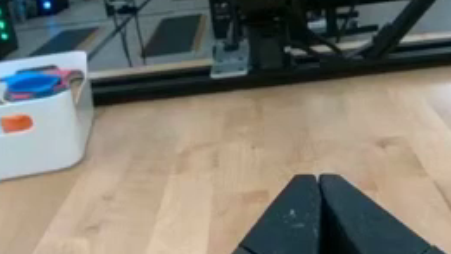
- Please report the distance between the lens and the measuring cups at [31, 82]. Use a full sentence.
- The measuring cups at [31, 82] are at a depth of 66.6 centimeters.
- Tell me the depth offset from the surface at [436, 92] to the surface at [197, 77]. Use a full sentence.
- Relative to the camera, the surface at [197, 77] is deeper than the surface at [436, 92] by 14.5 centimeters.
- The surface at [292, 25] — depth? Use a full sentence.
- The image puts the surface at [292, 25] at a depth of 76.1 centimeters.
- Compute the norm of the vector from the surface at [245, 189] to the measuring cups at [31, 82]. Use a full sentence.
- Going straight from the surface at [245, 189] to the measuring cups at [31, 82] covers 31.0 centimeters.
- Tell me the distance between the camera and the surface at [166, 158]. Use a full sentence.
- From the viewpoint of this photo, the surface at [166, 158] is 59.5 centimeters away.
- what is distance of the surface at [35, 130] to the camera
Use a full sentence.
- The surface at [35, 130] has a depth from the camera of 59.9 centimeters.
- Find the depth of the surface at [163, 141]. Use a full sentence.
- Measured from the camera, the surface at [163, 141] is 63.6 centimeters away.
